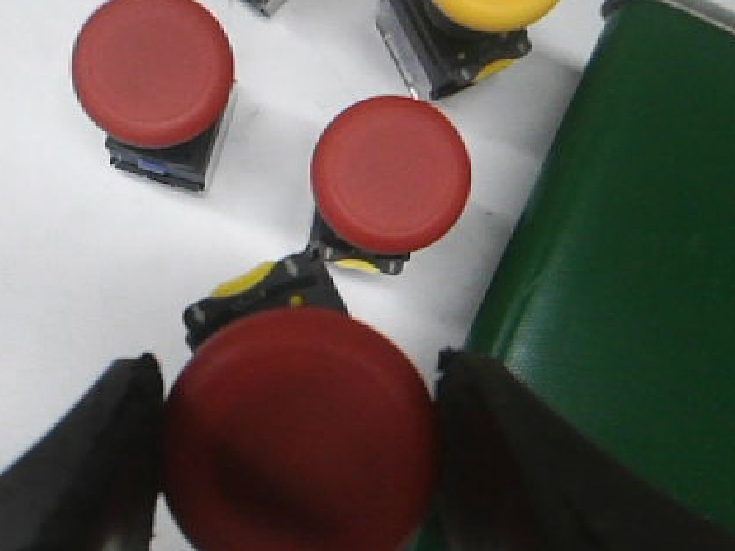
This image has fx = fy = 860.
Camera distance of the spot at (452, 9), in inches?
Roughly 8.3 inches.
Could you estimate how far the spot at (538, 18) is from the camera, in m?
Somewhere near 0.213 metres.
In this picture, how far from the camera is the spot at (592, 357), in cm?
21.4 centimetres.
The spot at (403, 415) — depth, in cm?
The spot at (403, 415) sits about 11.5 centimetres away.
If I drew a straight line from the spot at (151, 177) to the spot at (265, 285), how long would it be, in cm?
Just about 11.4 centimetres.
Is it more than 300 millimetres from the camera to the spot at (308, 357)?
No
